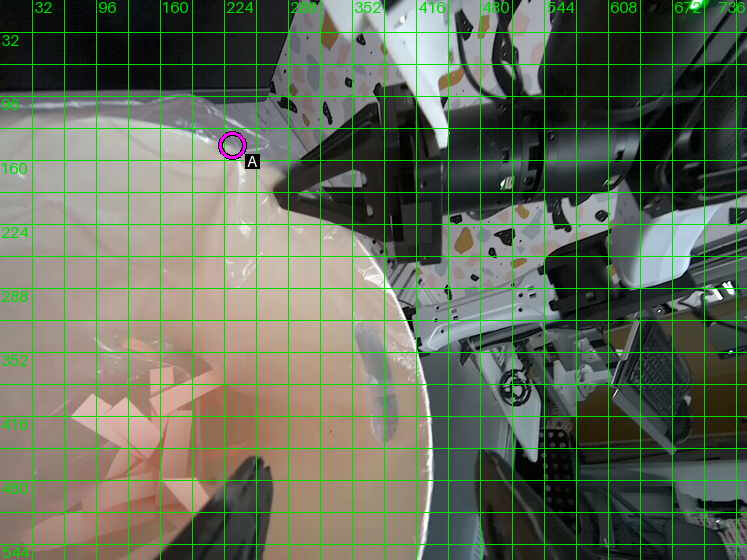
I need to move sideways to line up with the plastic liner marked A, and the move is 7.5 centimeters left.
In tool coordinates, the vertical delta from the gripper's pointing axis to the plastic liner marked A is 7.8 centimeters up.
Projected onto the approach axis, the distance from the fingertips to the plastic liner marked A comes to 11.8 centimeters.
